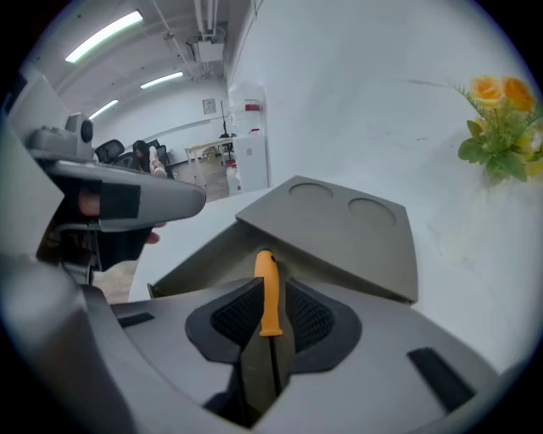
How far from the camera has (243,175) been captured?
1.183 metres

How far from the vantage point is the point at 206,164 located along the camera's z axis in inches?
143.54

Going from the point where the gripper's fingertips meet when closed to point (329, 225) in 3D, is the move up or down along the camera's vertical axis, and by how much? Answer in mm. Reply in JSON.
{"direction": "up", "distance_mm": 43}

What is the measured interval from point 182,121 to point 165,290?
5413 millimetres

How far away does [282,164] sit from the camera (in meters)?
0.885

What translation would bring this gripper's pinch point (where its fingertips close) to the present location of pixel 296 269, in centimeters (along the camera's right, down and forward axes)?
(3.6, 1.4, 4.8)

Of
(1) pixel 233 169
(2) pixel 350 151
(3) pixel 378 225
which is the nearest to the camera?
(3) pixel 378 225

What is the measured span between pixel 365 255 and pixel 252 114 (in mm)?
1221

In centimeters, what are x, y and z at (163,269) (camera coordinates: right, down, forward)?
(-17.6, 8.4, 15.9)

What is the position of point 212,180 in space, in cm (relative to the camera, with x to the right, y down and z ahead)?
(-135.0, -78.9, 261.6)

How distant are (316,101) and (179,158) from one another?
5.289 metres

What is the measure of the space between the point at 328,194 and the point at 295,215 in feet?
0.281

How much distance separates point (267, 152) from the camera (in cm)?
109.9

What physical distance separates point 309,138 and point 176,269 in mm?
646

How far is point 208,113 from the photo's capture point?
3.363 meters

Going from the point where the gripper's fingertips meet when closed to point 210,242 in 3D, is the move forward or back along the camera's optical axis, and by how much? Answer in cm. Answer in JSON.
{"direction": "forward", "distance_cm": 4.9}

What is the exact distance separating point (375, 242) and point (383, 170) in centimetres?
27.6

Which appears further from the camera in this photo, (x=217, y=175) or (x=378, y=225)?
(x=217, y=175)

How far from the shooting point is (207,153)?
3738 mm

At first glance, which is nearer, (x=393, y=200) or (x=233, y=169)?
(x=393, y=200)

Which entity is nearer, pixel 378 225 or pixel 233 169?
pixel 378 225

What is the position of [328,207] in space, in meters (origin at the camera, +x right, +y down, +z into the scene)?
(0.082, -0.014, 0.182)

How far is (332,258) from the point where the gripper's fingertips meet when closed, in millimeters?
65

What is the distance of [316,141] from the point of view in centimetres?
49.1

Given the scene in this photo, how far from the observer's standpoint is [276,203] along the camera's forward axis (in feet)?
0.642

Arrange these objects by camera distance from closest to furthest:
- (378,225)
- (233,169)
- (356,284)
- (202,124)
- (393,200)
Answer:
(356,284) < (378,225) < (393,200) < (233,169) < (202,124)

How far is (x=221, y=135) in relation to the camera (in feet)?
12.650
